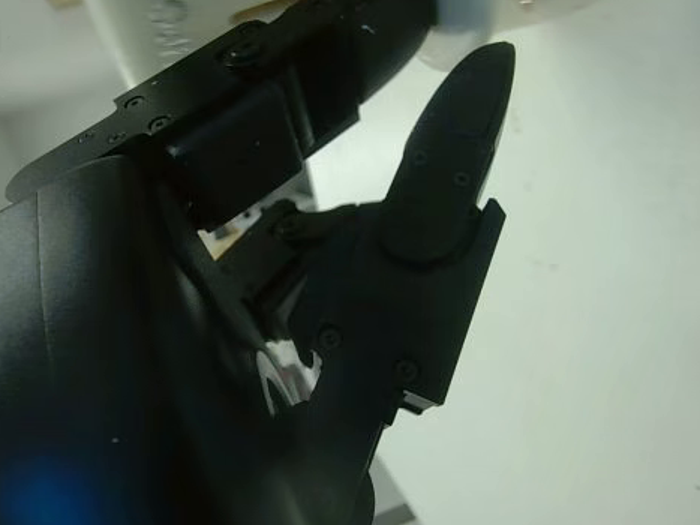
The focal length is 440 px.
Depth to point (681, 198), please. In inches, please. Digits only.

7.0

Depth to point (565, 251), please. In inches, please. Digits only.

9.1

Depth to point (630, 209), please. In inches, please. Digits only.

7.7

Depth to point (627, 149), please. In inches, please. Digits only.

7.4

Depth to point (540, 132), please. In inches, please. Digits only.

8.6

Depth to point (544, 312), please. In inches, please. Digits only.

10.4

